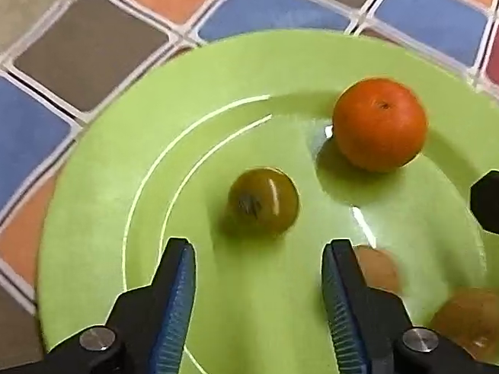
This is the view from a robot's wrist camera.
(1) Taking image rows numbered from the bottom, is the row of the small greenish-brown fruit at (262, 200) minus the row of the orange mandarin at (378, 121) positive or negative?
Solution: negative
(2) If you number the objects in this photo along a horizontal line so that the small greenish-brown fruit at (262, 200) gets a smaller number than the orange mandarin at (378, 121), do you start counting from the left or right?
Solution: left
(3) Hauling the small greenish-brown fruit at (262, 200) over to the orange mandarin at (378, 121), which side of the small greenish-brown fruit at (262, 200) is the leading side, left or right?
Solution: right
